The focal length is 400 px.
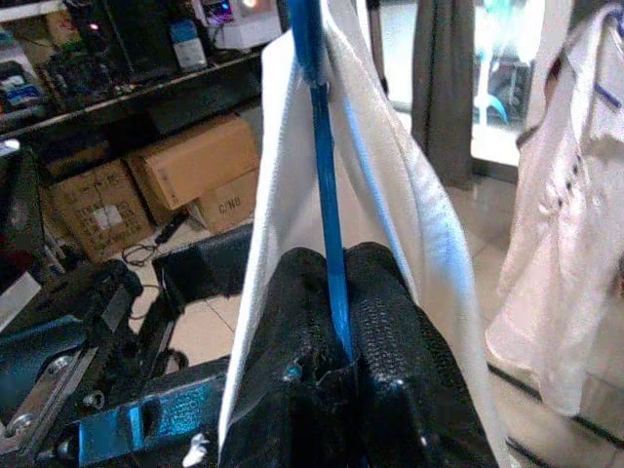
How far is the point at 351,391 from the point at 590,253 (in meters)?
0.590

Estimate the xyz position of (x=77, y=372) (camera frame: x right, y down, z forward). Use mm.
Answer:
(-71, 44, 118)

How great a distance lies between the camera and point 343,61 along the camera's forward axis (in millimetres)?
88

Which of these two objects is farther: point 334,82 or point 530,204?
point 530,204

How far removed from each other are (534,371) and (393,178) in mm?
753

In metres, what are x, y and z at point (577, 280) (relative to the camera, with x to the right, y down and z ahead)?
(0.375, 0.073, 0.554)

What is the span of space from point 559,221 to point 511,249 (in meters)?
0.145

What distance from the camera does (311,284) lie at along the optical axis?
0.078 m

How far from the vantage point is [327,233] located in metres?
0.082

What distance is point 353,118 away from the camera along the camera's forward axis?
94 mm

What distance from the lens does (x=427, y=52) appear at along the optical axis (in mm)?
1210

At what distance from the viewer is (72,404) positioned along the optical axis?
10.8 centimetres

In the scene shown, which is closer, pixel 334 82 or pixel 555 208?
pixel 334 82

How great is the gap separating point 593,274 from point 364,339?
59.0 centimetres

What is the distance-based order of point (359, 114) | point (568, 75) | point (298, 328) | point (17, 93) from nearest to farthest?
point (298, 328), point (359, 114), point (568, 75), point (17, 93)

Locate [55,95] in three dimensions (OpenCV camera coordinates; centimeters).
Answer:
(-86.0, -44.5, 130.2)

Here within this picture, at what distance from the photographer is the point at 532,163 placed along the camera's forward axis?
0.626 m

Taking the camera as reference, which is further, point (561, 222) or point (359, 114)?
point (561, 222)

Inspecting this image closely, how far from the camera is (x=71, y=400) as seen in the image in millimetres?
109

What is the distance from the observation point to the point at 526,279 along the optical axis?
2.159ft

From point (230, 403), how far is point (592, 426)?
1059mm

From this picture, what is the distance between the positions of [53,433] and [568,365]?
716mm

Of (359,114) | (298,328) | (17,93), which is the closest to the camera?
(298,328)
